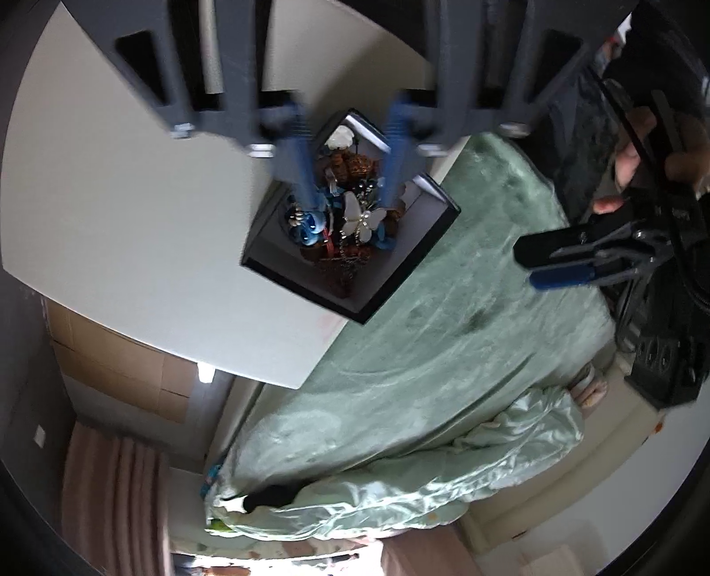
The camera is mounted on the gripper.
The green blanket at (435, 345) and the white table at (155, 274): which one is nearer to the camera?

The white table.

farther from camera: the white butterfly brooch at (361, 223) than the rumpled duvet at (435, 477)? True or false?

False.

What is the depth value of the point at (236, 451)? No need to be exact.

About 50cm.

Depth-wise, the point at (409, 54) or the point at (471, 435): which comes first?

The point at (409, 54).

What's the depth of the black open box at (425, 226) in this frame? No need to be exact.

About 19cm.

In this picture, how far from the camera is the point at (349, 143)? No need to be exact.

About 17cm.

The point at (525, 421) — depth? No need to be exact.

About 59cm.

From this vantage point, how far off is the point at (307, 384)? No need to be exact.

About 33cm.

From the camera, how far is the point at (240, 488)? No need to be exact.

About 49cm.

